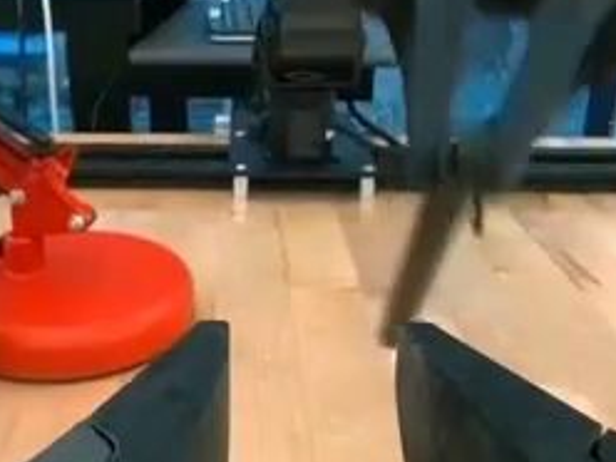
**Question:** Relative to the point at [207, 460], how far back does the point at [589, 366] sit?
**Answer:** about 384 mm

**Question:** I'm trying to tell which is farther from the camera, the point at [234, 26] or the point at [281, 199].
**Answer:** the point at [234, 26]

**Question:** Tell me the distance from the viewpoint to the point at [142, 348].
**Answer:** about 430 mm

